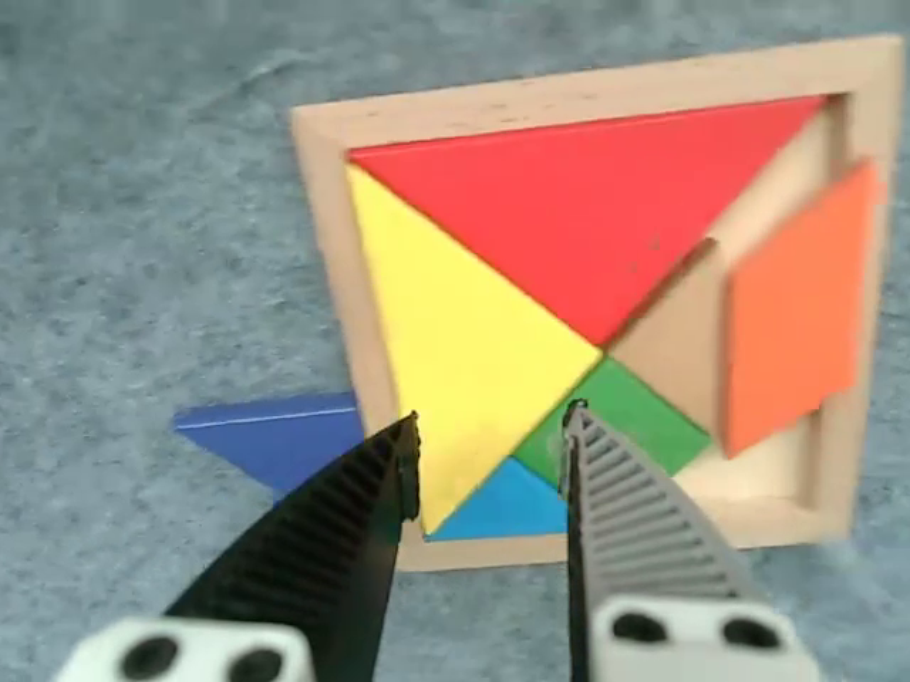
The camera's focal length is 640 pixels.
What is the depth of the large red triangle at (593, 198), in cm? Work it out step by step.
Physical size ≈ 4.7 cm
Edge pixels: (585, 122), (609, 337)
Size in the image = √((609 - 585)² + (337 - 122)²) = 216 px
Distance from the camera = focal length × physical size / size in the image = 640 × 4.7 / 216 = 13.9 cm
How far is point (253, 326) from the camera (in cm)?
15.6
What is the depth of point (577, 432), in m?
0.117
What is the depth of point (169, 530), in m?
0.180
